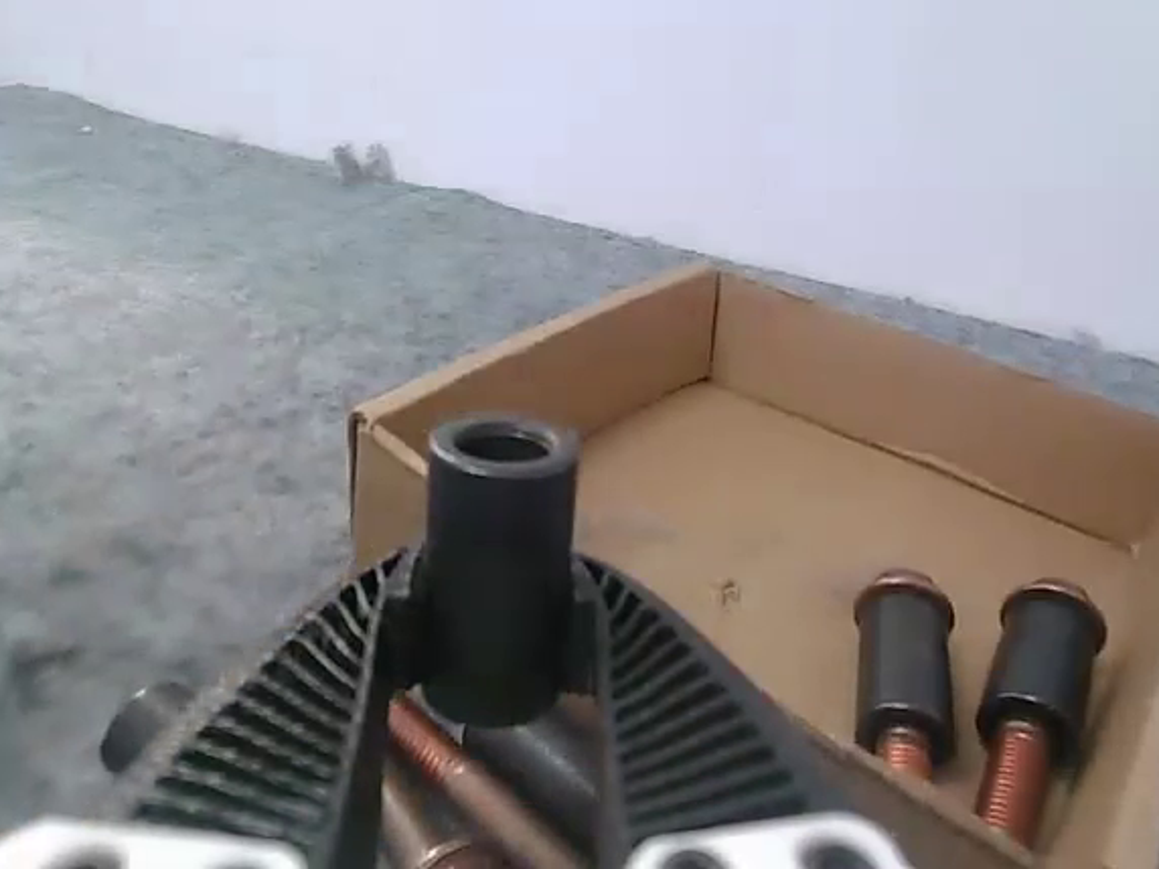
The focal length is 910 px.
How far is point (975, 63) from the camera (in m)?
0.36
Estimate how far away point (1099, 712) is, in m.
0.19
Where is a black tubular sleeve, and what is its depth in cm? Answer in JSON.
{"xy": [501, 515], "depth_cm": 10.5}
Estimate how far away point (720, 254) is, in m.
0.44
